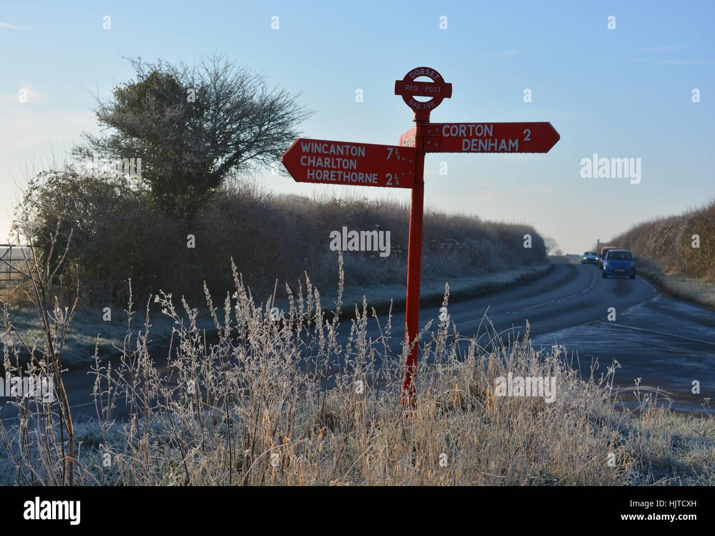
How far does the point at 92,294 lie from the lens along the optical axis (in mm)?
13879

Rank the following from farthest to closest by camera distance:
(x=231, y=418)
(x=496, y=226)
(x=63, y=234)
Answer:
(x=496, y=226) > (x=63, y=234) > (x=231, y=418)

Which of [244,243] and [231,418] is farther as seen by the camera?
[244,243]

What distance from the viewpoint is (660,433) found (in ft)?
17.0

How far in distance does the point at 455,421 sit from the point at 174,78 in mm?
15900

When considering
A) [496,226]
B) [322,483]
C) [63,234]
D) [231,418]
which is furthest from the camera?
[496,226]

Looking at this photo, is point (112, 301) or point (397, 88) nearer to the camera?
point (397, 88)

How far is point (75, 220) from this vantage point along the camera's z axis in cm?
1394

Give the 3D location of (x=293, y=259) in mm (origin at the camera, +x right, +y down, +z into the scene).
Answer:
(-2062, -281, 18962)

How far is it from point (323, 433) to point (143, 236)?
11.0 meters

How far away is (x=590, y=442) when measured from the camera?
4.38 meters

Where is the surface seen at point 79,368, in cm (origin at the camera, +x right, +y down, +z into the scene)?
(-461, 166, 977)

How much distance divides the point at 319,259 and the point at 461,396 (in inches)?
611

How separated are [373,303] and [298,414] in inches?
534

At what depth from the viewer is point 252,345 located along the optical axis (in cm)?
379

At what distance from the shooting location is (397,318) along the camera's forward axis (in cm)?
1635

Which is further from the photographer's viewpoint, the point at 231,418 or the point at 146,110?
the point at 146,110

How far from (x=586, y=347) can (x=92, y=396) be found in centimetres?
938

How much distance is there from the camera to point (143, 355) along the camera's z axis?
3.71m

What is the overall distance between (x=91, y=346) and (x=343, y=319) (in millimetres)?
7053

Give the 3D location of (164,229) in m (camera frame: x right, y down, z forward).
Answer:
(-4.87, -0.98, 14.82)

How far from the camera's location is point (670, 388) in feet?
28.8

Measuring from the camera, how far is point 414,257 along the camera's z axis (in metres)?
5.30
